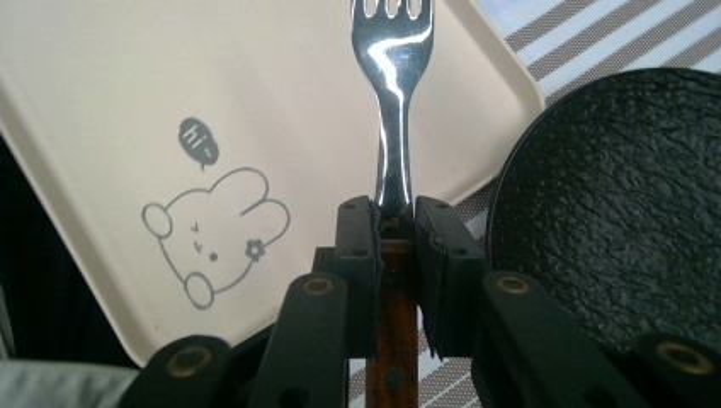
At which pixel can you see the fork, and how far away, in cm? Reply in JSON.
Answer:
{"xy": [391, 84], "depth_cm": 9.6}

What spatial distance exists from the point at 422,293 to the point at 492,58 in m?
0.19

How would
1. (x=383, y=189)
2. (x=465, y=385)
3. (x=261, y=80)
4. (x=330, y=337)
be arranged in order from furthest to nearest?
1. (x=261, y=80)
2. (x=465, y=385)
3. (x=383, y=189)
4. (x=330, y=337)

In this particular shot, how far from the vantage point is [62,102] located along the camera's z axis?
0.22m

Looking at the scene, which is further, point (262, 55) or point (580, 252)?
point (262, 55)

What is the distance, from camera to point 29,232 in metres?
0.22

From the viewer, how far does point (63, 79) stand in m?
0.22

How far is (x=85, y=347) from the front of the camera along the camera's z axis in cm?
23.0

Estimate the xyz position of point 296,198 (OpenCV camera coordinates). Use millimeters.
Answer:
(-36, -3, 213)

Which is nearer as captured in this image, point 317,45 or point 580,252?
point 580,252

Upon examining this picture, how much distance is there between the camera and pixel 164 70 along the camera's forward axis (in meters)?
0.22

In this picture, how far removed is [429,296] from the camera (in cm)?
8.0

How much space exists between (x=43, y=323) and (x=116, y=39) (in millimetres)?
181

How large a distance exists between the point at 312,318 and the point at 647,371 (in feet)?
0.16

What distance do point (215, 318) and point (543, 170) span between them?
19.8 centimetres

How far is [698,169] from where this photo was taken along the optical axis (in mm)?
210

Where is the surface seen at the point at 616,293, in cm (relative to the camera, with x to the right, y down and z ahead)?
(14.1, 4.9, 20.1)

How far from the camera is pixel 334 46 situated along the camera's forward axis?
226 mm
